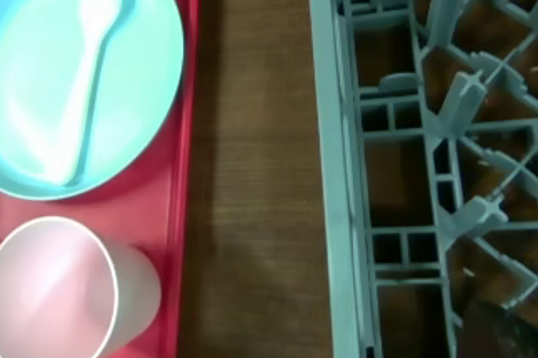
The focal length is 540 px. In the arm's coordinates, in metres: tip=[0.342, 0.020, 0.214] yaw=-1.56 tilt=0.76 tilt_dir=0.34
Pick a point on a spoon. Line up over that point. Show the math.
Spoon: pixel (89, 25)
Where the gripper would land: (315, 295)
Gap right in the image ≈ -0.150 m
Gap up in the image ≈ 0.181 m
Image right, in the arm's axes = (cos(yaw), sin(yaw)) = (cos(-1.56), sin(-1.56)) = (0.011, -1.000)
Image up, in the arm's axes = (-sin(yaw), cos(yaw)) = (1.000, 0.011)
Move = gap right × image right + gap up × image up = -0.150 × (0.011, -1.000) + 0.181 × (1.000, 0.011) = (0.179, 0.152) m
New position = tip + move = (0.342, 0.020) + (0.179, 0.152) = (0.521, 0.172) m
Distance to move = √(0.179² + 0.152²) = 0.235 m
Lined up to begin with (within 0.02 m)? 0.235 ≥ 0.02, so no
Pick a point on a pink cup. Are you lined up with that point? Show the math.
Pink cup: pixel (55, 298)
Where the gripper would land: (315, 295)
Gap right in the image ≈ -0.146 m
Gap up in the image ≈ -0.003 m
Image right, in the arm's axes = (cos(yaw), sin(yaw)) = (cos(-1.56), sin(-1.56)) = (0.011, -1.000)
Image up, in the arm's axes = (-sin(yaw), cos(yaw)) = (1.000, 0.011)
Move = gap right × image right + gap up × image up = -0.146 × (0.011, -1.000) + (-0.003) × (1.000, 0.011) = (-0.005, 0.146) m
New position = tip + move = (0.342, 0.020) + (-0.005, 0.146) = (0.337, 0.166) m
Distance to move = √((-0.005)² + 0.146²) = 0.146 m
Lined up (within 0.02 m)? 0.146 ≥ 0.02, so no
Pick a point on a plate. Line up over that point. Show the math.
Plate: pixel (32, 112)
Where the gripper would land: (315, 295)
Gap right in the image ≈ -0.194 m
Gap up in the image ≈ 0.121 m
Image right, in the arm's axes = (cos(yaw), sin(yaw)) = (cos(-1.56), sin(-1.56)) = (0.011, -1.000)
Image up, in the arm's axes = (-sin(yaw), cos(yaw)) = (1.000, 0.011)
Move = gap right × image right + gap up × image up = -0.194 × (0.011, -1.000) + 0.121 × (1.000, 0.011) = (0.119, 0.195) m
New position = tip + move = (0.342, 0.020) + (0.119, 0.195) = (0.461, 0.215) m
Distance to move = √(0.119² + 0.195²) = 0.228 m
Lined up to begin with (within 0.02 m)? 0.228 ≥ 0.02, so no
